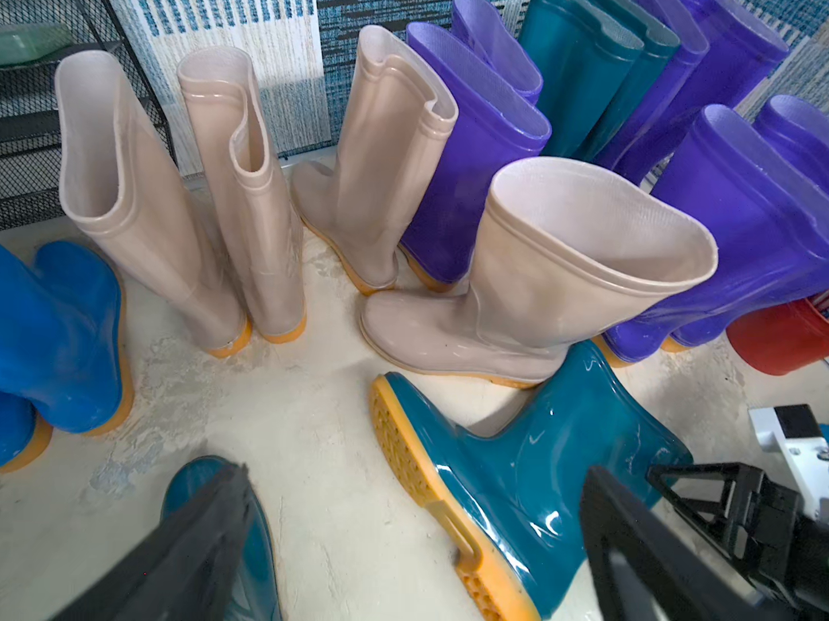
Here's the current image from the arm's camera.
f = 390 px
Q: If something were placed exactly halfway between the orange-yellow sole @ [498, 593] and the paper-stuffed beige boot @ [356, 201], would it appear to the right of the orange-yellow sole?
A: no
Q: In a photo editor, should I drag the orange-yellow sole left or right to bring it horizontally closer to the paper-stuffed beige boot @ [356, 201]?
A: left
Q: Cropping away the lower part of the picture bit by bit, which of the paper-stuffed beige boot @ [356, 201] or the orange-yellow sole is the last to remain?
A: the paper-stuffed beige boot
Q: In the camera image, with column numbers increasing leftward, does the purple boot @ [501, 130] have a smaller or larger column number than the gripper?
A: smaller
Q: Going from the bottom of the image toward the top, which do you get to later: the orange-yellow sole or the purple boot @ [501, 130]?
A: the purple boot
